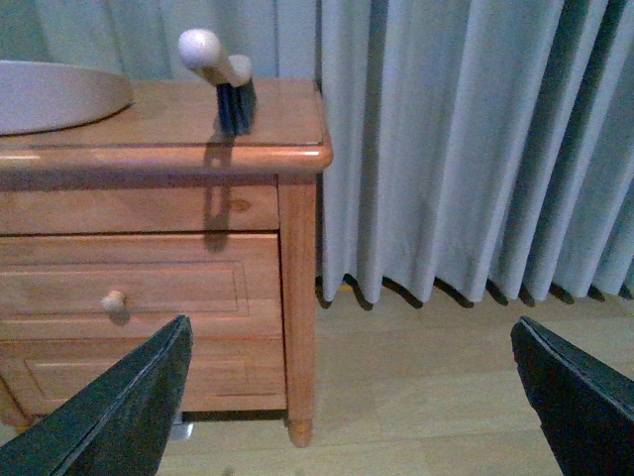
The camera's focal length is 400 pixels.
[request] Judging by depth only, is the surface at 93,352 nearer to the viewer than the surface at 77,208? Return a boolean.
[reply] false
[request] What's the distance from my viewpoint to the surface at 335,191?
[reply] 809 mm
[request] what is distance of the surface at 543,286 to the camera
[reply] 971 mm
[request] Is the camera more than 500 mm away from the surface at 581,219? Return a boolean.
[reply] true
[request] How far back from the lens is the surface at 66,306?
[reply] 472 mm
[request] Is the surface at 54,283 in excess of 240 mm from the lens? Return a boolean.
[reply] true
